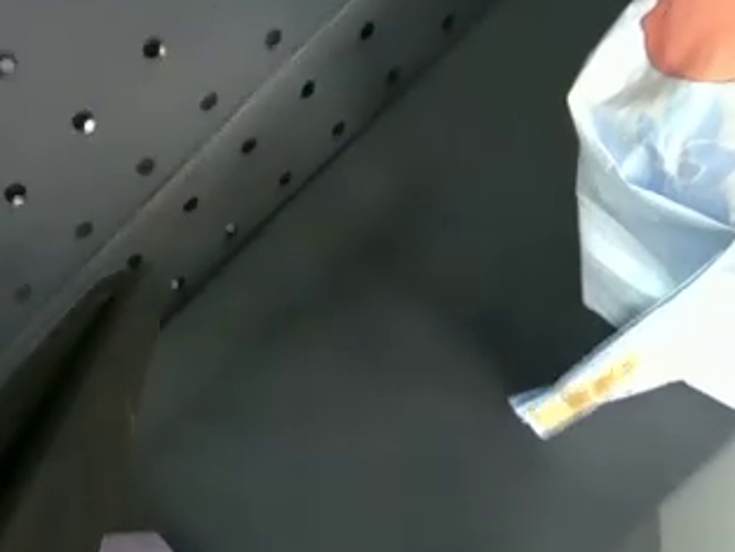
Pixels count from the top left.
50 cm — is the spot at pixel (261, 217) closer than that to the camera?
yes

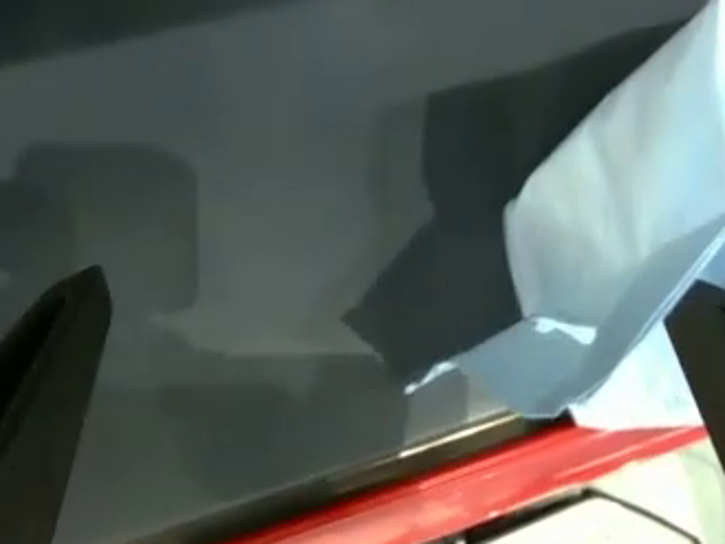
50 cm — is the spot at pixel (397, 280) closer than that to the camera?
yes

